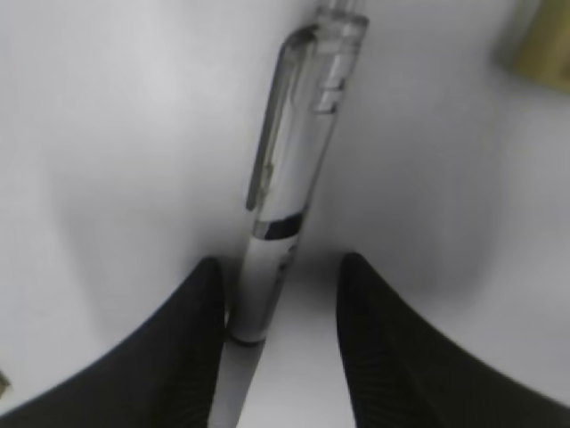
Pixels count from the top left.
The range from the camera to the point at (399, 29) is 9.3 centimetres.
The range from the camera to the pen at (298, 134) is 9.7 centimetres.
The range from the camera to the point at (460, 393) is 6.2 centimetres.
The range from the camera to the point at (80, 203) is 11.1 centimetres.
